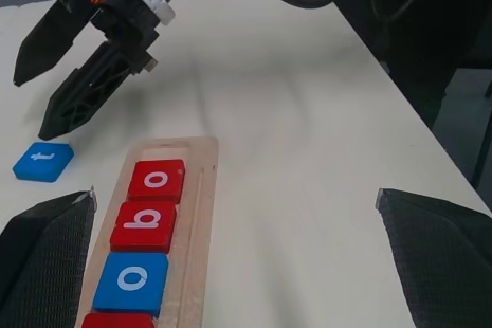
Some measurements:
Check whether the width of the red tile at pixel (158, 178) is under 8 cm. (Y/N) Y
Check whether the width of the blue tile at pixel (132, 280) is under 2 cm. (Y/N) N
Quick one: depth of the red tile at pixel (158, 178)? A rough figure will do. 27 cm
